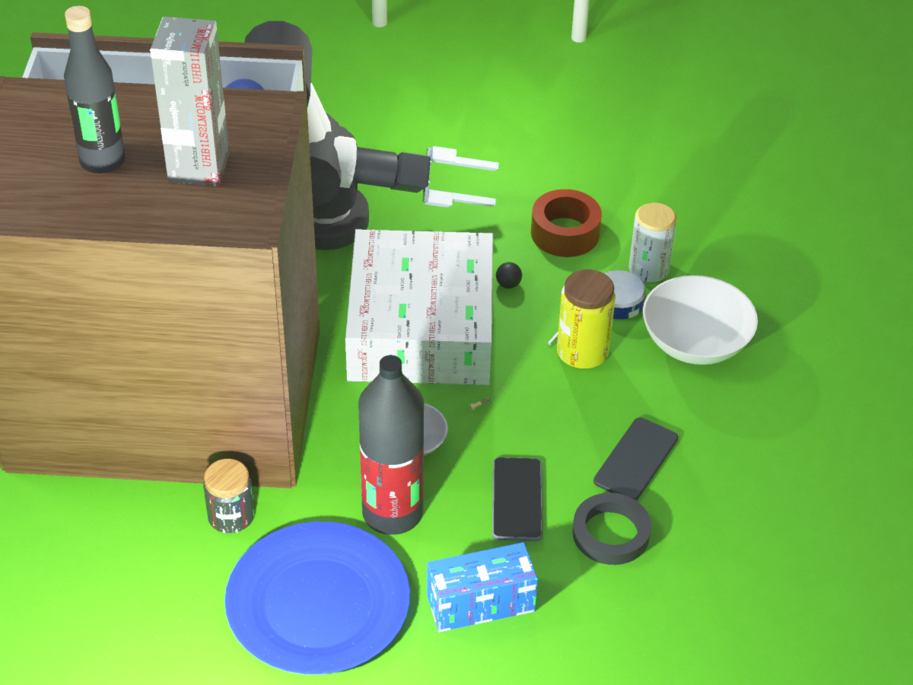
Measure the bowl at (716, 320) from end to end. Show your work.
Actual size ≈ 17.4 cm
Edges: (644, 320), (757, 320)
Size in the image = 757 − 644 = 113 px
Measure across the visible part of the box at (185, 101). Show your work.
Actual size ≈ 8.6 cm
Edges: (157, 104), (223, 98)
Size in the image = √((223 − 157)² + (104 − 98)²) = 66 px
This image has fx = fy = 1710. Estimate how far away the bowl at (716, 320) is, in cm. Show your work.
Distance = focal length × actual size / size in the image = 1710 × 17.4 / 113 = 263.3 cm
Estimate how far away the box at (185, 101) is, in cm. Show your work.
Distance = focal length × actual size / size in the image = 1710 × 8.6 / 66 = 222.8 cm
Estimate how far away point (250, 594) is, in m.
2.347
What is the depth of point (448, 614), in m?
2.297
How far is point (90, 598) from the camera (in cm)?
235.0
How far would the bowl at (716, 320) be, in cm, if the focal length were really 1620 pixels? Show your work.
Distance = focal length × actual size / size in the image = 1620 × 17.4 / 113 = 249.5 cm
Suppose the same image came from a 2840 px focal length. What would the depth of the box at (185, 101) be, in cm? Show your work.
Distance = focal length × actual size / size in the image = 2840 × 8.6 / 66 = 370.1 cm
